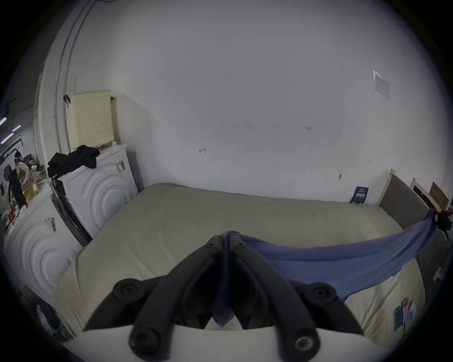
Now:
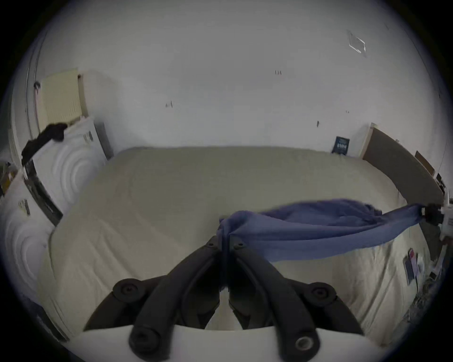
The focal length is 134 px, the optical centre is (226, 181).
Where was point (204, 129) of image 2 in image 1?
[234, 178]
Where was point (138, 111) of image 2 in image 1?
[171, 150]
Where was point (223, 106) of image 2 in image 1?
[254, 159]
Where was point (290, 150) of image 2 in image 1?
[311, 205]
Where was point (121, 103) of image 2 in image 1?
[154, 138]
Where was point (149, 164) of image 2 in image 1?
[181, 209]
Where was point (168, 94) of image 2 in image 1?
[202, 140]
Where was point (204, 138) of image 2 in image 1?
[233, 186]
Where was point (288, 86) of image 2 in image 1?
[316, 142]
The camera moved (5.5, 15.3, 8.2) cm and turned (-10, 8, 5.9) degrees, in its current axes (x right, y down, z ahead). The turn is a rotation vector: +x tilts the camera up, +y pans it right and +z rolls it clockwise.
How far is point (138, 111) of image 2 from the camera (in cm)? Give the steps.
In image 1: (171, 150)
Lens distortion: too large to triangulate
Depth by eye ≈ 69.2 cm
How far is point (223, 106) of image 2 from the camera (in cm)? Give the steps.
In image 1: (254, 159)
Lens distortion: too large to triangulate
Depth by eye ≈ 70.1 cm
